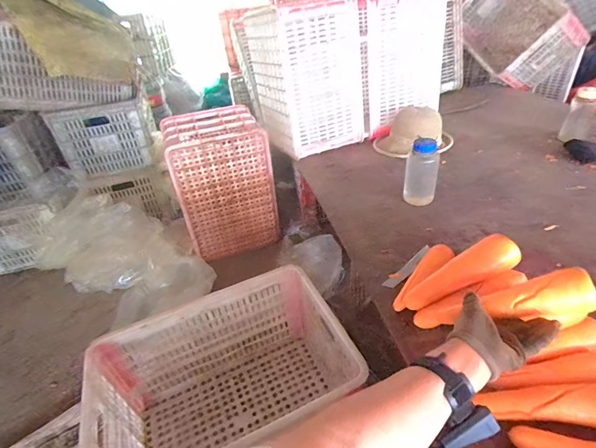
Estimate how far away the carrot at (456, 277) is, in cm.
63.8
